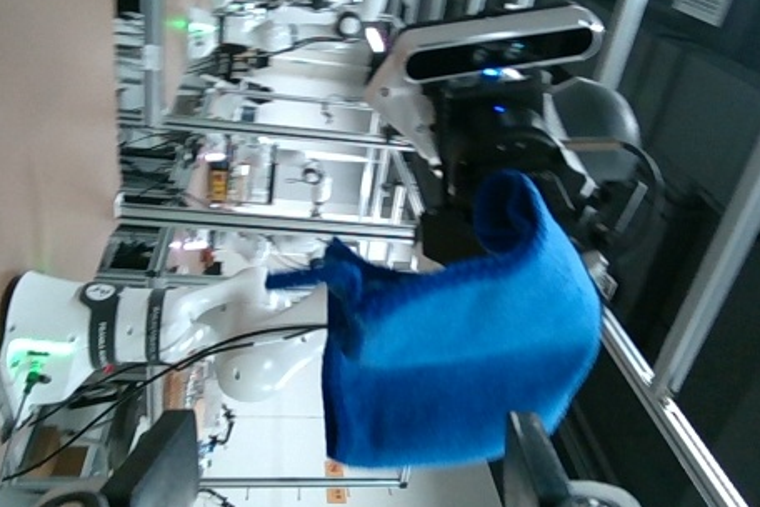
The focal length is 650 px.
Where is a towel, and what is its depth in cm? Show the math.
Location: (432, 354)
Edge pixels: (322, 388), (588, 277)
Size in the image = √((588 − 322)² + (388 − 277)²) = 288 px
Real size ≈ 11.3 cm
Depth = focal length × real size / size in the image = 650 × 11.3 / 288 = 25.5 cm
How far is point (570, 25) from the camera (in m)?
0.383
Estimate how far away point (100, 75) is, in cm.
136.9
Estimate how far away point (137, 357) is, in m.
0.946
